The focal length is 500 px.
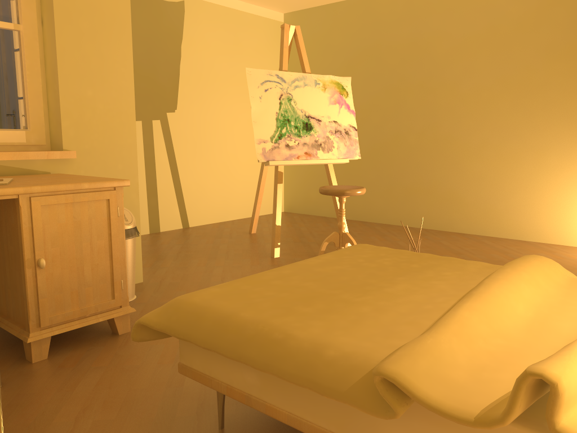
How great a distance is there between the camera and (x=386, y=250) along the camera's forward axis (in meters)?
2.16

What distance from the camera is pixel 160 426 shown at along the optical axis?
5.19 ft

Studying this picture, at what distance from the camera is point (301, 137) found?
4004mm

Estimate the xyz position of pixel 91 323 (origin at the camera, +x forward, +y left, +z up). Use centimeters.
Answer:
(219, 86, -47)

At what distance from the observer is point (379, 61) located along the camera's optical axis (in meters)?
5.25

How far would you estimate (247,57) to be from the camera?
18.4 ft

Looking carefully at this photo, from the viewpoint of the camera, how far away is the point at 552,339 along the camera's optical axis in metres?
1.20

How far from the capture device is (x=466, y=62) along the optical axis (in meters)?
4.67

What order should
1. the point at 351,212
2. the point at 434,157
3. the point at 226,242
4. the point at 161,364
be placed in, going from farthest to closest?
the point at 351,212 > the point at 434,157 > the point at 226,242 > the point at 161,364

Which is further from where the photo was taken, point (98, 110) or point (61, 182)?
point (98, 110)

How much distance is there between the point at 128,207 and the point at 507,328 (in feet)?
7.88

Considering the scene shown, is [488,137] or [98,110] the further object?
[488,137]

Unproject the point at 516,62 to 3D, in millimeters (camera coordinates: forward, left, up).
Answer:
(4389, -2007, 1354)

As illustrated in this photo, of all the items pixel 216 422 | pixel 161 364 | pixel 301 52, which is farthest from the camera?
pixel 301 52

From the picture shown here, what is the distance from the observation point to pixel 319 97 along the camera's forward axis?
415cm

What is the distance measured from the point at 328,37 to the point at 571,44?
8.14 ft

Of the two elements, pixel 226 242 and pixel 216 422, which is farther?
pixel 226 242

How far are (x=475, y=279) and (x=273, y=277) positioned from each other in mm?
693

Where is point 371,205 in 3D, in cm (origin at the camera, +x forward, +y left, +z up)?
(551, -91, 12)

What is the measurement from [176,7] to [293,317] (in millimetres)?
4317

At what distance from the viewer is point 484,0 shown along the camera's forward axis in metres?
4.50

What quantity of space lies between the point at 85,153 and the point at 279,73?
1.74 m

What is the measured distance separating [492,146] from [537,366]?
163 inches
